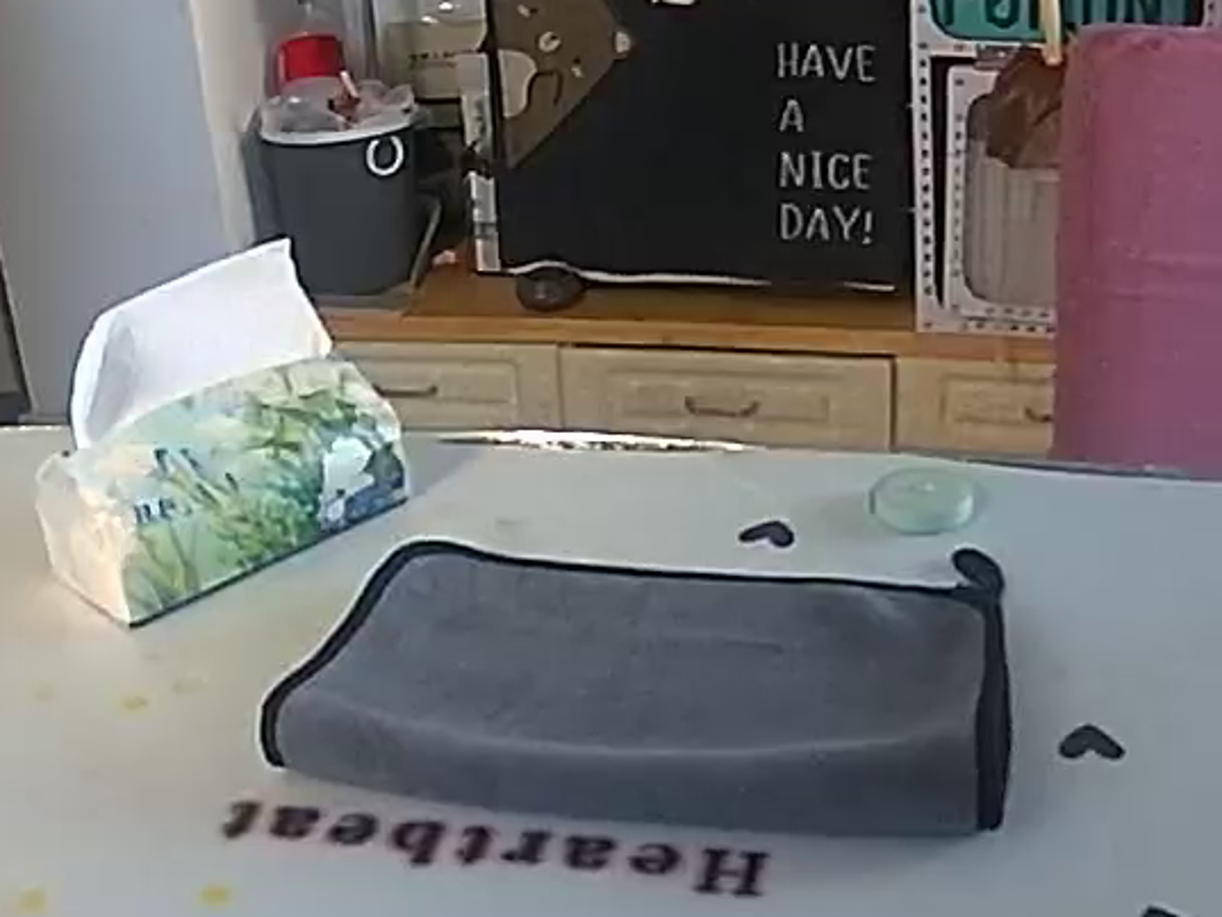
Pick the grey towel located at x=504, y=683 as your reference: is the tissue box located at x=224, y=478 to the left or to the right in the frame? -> left
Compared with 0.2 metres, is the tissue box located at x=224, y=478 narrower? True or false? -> true
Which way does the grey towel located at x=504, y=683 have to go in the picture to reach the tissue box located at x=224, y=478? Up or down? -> up
